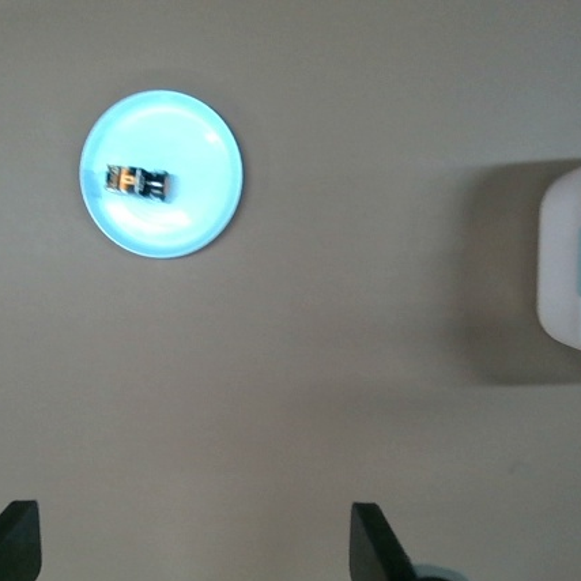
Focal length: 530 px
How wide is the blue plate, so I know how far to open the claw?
0.186 m

